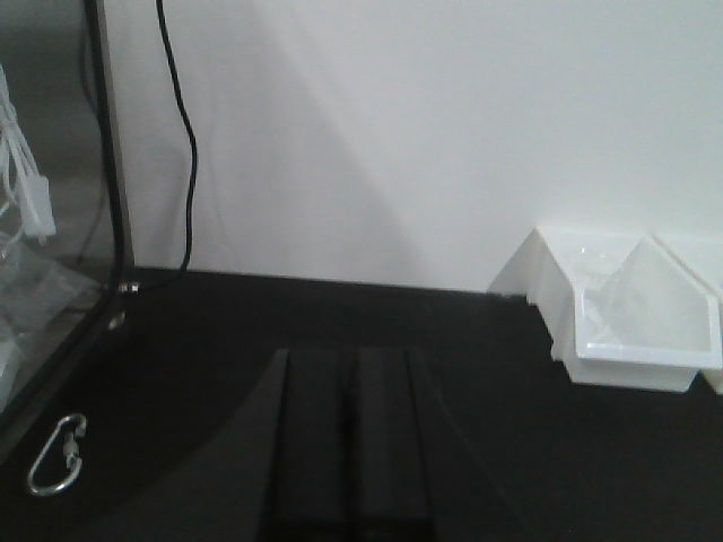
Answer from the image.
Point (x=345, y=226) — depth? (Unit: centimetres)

80.8 cm

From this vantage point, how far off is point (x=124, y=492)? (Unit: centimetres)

48.4 cm

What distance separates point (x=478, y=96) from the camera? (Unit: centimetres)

72.3 cm

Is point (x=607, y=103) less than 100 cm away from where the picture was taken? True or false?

True

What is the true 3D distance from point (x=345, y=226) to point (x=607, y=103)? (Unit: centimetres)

37.9 cm

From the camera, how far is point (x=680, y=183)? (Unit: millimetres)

753 mm

